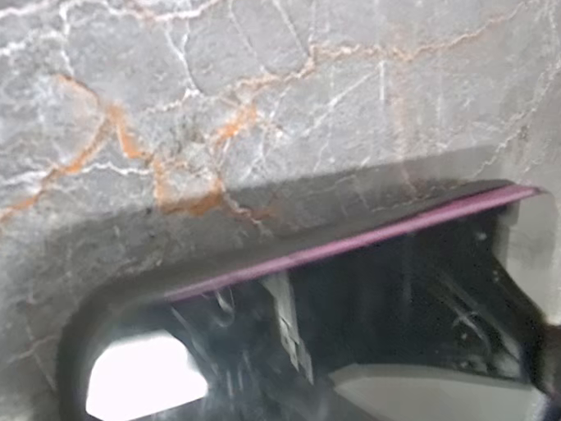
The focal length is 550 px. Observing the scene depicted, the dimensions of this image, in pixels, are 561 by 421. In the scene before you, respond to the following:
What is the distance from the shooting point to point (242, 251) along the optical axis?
11.6cm

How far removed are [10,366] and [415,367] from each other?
0.101m

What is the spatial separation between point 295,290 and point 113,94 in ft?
0.168

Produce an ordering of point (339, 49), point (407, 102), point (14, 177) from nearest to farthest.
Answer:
point (14, 177) → point (339, 49) → point (407, 102)

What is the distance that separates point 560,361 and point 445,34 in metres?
0.092

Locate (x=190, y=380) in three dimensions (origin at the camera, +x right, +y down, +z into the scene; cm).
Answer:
(-1.7, 2.9, 9.8)

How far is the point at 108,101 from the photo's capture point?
0.308 ft

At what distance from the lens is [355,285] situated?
0.425 ft

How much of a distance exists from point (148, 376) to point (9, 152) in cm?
4.3

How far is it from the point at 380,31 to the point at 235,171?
5.6 centimetres

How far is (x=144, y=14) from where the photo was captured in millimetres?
98

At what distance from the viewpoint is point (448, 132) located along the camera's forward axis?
0.562ft

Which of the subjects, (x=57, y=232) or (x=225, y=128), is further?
(x=225, y=128)

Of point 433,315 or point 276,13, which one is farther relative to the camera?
point 433,315

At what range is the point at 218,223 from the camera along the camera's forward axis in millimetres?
114

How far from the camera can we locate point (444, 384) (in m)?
0.160

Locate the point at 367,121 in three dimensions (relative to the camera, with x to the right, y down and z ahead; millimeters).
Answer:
(19, -20, 146)

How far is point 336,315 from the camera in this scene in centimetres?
12.6

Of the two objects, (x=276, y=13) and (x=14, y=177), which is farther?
(x=276, y=13)

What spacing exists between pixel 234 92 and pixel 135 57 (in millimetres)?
24

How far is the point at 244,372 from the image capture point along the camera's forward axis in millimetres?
107

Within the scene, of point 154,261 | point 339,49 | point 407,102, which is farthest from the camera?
point 407,102

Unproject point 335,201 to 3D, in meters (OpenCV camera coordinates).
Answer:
(0.011, -0.002, 0.139)
